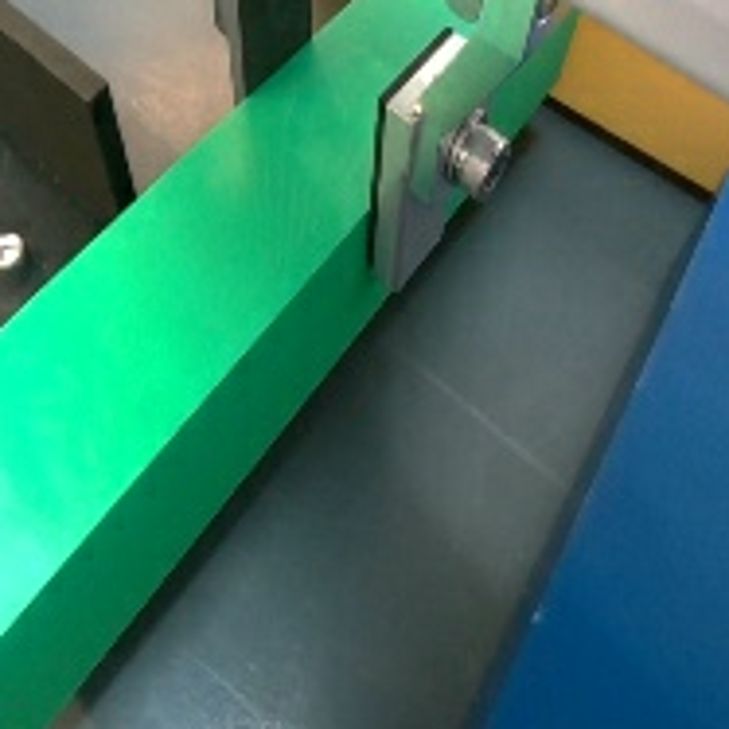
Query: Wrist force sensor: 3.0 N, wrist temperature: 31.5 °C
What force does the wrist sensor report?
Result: The wrist force sensor reports 3.0 N.
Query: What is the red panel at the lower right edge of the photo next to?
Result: That panel is blue, not red; it's next to the dark grey surface.
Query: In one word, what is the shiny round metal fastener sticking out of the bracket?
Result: Bolt
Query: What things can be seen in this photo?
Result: A long green bar, a metal bracket with a bolt, dark plates, a grey surface, and blue and yellow panels.
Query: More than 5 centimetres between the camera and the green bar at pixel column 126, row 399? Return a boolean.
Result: True
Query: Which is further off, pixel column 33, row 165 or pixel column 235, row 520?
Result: pixel column 33, row 165
